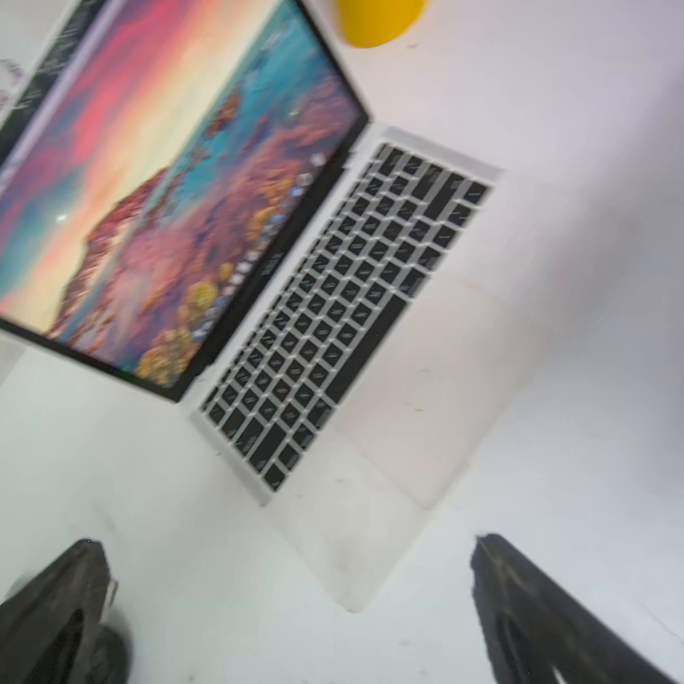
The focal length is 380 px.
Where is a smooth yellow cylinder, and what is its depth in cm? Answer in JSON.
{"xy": [371, 29], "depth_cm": 35.4}
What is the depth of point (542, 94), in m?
0.294
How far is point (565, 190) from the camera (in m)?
0.272
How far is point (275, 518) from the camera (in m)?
0.300
